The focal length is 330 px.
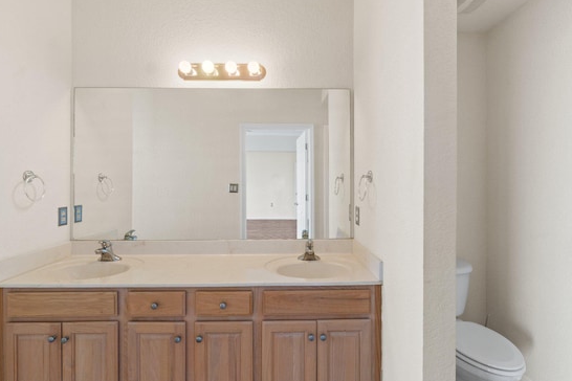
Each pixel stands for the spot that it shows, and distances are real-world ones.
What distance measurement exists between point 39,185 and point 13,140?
11.4 inches

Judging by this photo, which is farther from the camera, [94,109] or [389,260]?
[94,109]

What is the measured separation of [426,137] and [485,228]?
1.61 metres

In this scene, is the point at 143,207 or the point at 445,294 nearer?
the point at 445,294

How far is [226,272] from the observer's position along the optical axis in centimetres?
178

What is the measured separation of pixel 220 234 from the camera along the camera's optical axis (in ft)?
7.14

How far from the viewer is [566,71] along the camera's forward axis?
5.73 ft

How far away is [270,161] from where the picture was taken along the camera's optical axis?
2.20 meters

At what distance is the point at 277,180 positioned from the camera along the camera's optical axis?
2.23m

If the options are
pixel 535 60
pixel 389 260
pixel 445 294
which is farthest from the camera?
pixel 535 60

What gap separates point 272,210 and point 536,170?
1.62m

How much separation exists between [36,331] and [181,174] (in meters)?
1.10

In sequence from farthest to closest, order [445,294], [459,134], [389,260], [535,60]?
[459,134] > [535,60] > [389,260] > [445,294]

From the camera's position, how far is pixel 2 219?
163 cm

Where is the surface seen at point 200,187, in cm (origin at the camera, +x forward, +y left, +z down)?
(218, 57, -2)

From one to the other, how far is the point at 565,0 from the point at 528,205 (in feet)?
3.75

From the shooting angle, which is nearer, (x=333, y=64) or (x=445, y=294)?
(x=445, y=294)

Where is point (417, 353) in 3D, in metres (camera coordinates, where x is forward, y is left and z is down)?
(1.22, -0.48, 0.60)

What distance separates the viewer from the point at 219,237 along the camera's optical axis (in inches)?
85.5

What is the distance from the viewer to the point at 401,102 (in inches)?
52.4

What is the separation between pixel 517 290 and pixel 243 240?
1.78 m

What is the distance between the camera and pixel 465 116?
234 cm

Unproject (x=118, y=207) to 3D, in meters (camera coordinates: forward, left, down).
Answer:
(2.15, 1.09, 0.11)
